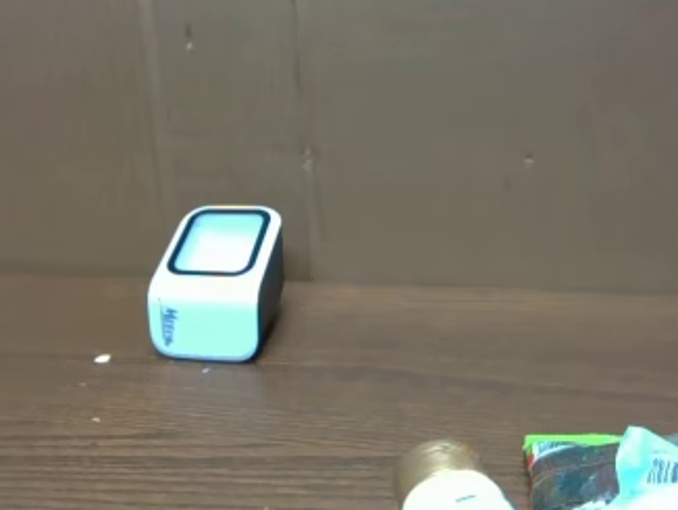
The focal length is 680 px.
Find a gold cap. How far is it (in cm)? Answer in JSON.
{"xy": [435, 456], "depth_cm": 33.8}
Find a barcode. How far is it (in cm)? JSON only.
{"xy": [670, 471], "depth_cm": 27.9}
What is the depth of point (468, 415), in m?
0.445
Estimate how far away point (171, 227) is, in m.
0.695
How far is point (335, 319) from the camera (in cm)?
58.4
